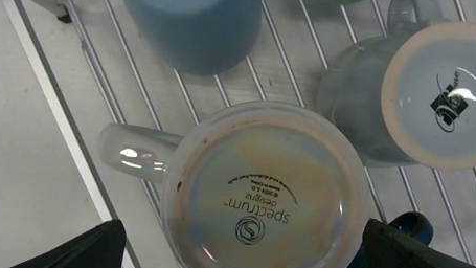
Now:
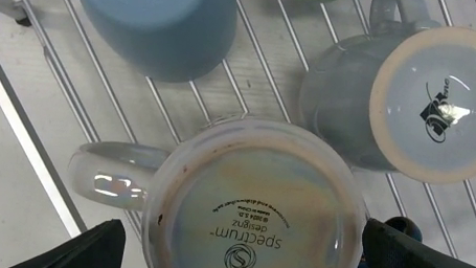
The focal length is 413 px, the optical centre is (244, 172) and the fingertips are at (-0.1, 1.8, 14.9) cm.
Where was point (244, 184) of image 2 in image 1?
[257, 159]
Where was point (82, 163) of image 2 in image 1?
[110, 136]
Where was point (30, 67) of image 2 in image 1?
[68, 61]
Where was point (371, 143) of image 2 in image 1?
[384, 133]
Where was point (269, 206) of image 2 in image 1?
[280, 182]
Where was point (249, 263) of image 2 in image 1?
[258, 234]
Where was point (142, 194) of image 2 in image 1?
[163, 167]
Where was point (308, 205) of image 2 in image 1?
[315, 183]
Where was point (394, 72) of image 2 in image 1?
[405, 64]
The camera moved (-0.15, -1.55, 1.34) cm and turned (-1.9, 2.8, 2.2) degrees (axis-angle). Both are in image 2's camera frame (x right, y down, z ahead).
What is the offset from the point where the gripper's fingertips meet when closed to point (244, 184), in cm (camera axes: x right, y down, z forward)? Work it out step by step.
Same point in image 1: (257, 159)
Lens distortion: small
With the camera's turn undone = (257, 159) rotated by (1.9, -2.8, -2.2) degrees = (236, 145)
Parallax in y = 145 - 184 = -39 px
Pixels from centre = 145 - 172 = -27 px
Depth = (focal length · move down - pixels from centre · move ahead) / parallax = (413 · (-1.55) - (-27) · 1.34) / (-39) = (-640.15 - (-36.18)) / (-39) = -603.97 / (-39) = 15.5 cm
Right of the camera = (x - centre x) · depth / focal length = (244 - 244) · 15.5 / 413 = 0.0 cm
Down from the camera = (y - centre y) · depth / focal length = (184 - 172) · 15.5 / 413 = 0.5 cm
Offset = (right, down, depth) - fingertips = (0.0, 0.5, 15.5) - (-0.1, 1.8, 14.9) = (0.1, -1.3, 0.6) cm
Would the fingertips close on that exact spot? maybe
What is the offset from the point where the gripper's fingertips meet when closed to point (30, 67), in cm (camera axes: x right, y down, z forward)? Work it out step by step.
Same point in image 1: (68, 61)
Lens distortion: small
With the camera's turn undone = (68, 61) rotated by (1.9, -2.8, -2.2) degrees = (37, 51)
Parallax in y = 51 - 67 = -16 px
Pixels from centre = 51 - 172 = -121 px
Depth = (focal length · move down - pixels from centre · move ahead) / parallax = (413 · (-1.55) - (-121) · 1.34) / (-16) = (-640.15 - (-162.14)) / (-16) = -478.01 / (-16) = 29.9 cm
Right of the camera ≈ -15.7 cm
Down from the camera ≈ -7.7 cm
Offset = (right, down, depth) - fingertips = (-15.7, -7.7, 29.9) - (-0.1, 1.8, 14.9) = (-15.6, -9.5, 15.0) cm
Would the fingertips close on that exact spot? no
